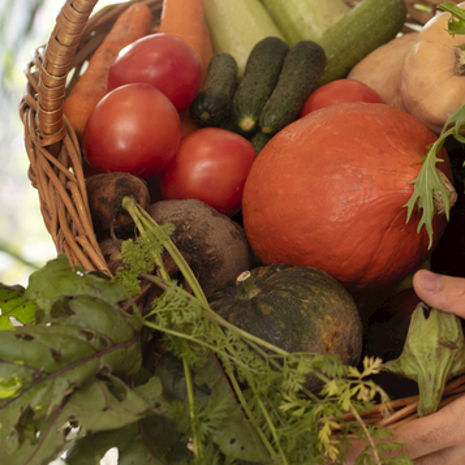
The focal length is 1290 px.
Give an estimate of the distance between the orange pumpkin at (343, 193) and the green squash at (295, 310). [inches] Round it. 4 in
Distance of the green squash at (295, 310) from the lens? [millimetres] 812 mm
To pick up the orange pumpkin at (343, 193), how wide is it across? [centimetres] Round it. 14 cm
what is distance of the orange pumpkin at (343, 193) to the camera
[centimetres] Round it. 87 cm
